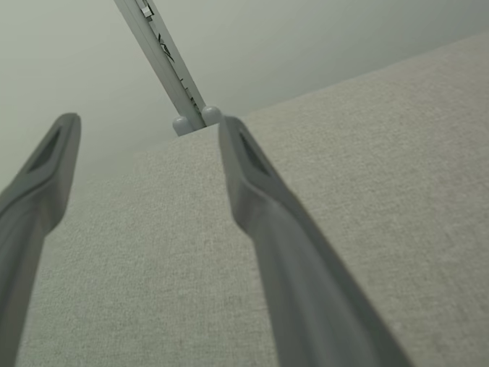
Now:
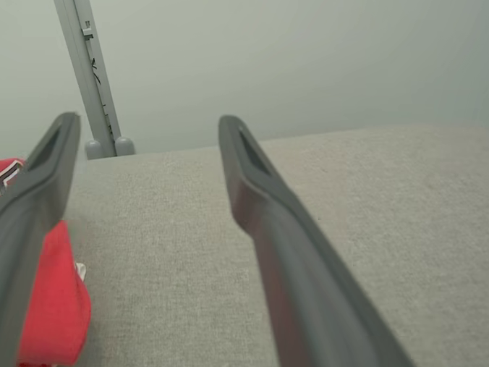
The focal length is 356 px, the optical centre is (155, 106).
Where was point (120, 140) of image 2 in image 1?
[206, 110]
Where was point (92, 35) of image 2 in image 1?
[153, 12]
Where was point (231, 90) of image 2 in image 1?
[314, 29]
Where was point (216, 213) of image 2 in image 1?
[338, 162]
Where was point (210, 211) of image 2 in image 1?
[330, 161]
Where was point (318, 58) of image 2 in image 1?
out of view
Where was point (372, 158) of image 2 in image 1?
out of view
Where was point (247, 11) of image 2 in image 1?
out of view
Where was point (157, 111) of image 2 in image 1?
[237, 72]
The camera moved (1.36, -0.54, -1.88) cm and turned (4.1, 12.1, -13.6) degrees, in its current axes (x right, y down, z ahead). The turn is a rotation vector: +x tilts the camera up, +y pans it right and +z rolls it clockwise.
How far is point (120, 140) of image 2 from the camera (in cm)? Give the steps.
Match in image 1: (206, 110)
Lens distortion: small
Corrected for the turn = (206, 110) rotated by (-4.1, -12.1, 13.6) degrees = (126, 138)
Parallax in x = 126 - 120 = 6 px, too small to triangulate
Depth: about 78.9 cm
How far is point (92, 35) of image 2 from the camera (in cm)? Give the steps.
Match in image 1: (153, 12)
Lens distortion: small
Corrected for the turn = (153, 12) rotated by (-4.1, -12.1, 13.6) degrees = (97, 31)
Parallax in x = 97 - 92 = 5 px, too small to triangulate
Depth: about 70.6 cm
